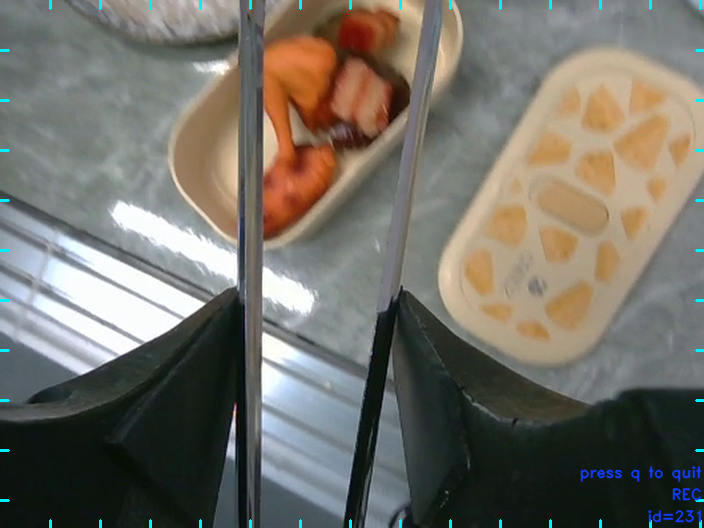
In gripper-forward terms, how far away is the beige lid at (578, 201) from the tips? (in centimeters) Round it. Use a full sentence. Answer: The approach depth from the fingertips to the beige lid at (578, 201) is about 13 cm.
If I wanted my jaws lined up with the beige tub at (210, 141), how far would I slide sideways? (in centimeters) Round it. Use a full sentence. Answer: The TCP must translate sideways to align with the beige tub at (210, 141), by 8 cm to the left.
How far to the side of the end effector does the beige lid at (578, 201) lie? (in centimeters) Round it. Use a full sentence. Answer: To line the gripper up with the beige lid at (578, 201), it needs to move 15 cm to the right.
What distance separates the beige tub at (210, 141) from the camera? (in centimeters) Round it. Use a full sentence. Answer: The beige tub at (210, 141) is at a depth of 34 cm.
